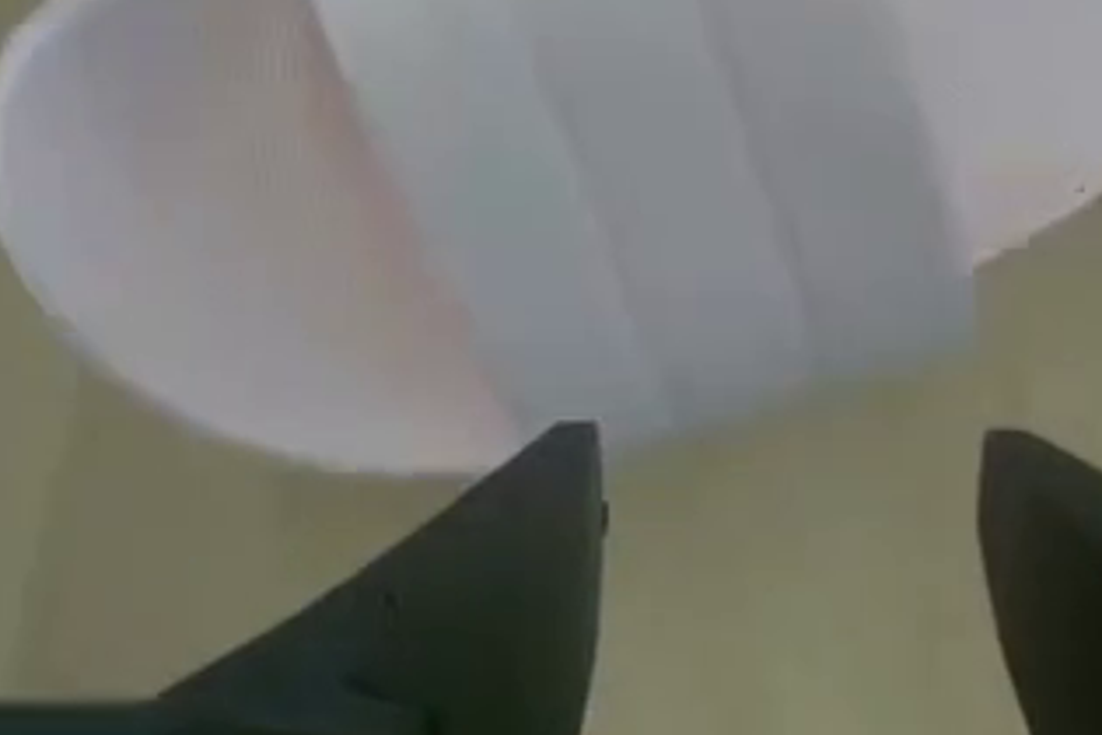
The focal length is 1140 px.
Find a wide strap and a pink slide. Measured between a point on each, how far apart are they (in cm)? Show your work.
Wide strap: pixel (680, 211), depth ≈ 15.6 cm
Pink slide: pixel (547, 127), depth ≈ 15.0 cm
Difference across the image ≈ 2.0 cm
Depth difference = 15.6 - 15.0 = 0.6 cm
Distance = sqrt(difference across the image^2 + depth difference^2) = sqrt(2.0^2 + 0.6^2) = 2.1 cm
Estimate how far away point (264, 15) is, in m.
0.18
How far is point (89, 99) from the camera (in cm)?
16.6
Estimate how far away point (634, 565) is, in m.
0.36
